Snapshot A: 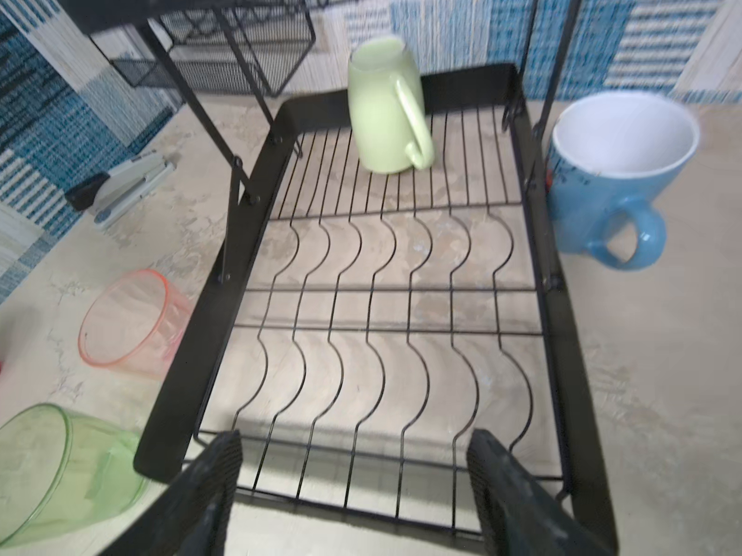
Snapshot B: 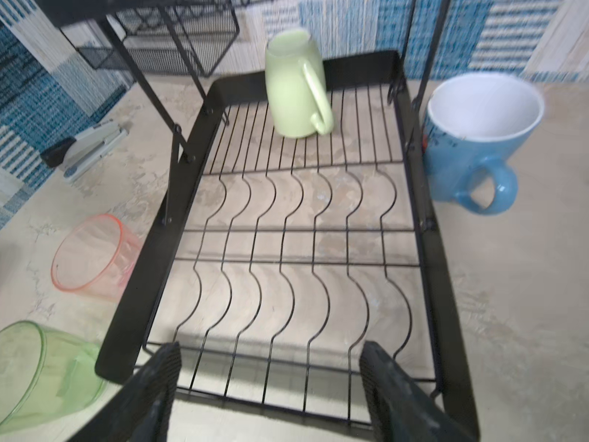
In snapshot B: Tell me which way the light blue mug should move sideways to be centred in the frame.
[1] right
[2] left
2

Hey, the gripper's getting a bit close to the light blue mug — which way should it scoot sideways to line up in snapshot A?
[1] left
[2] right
2

